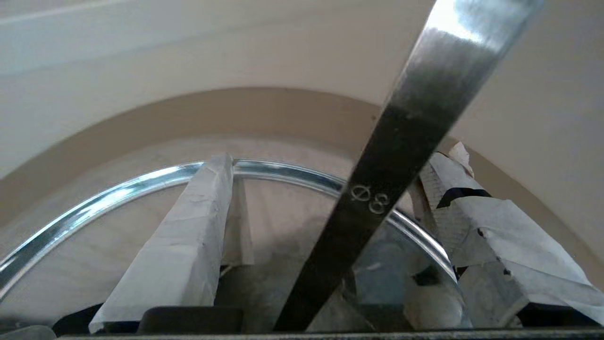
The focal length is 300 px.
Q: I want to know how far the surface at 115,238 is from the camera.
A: 0.120m
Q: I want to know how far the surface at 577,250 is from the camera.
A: 0.120m
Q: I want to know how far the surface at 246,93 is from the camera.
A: 0.147m
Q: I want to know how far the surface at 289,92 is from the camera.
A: 0.147m
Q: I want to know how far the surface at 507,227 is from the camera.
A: 0.079m
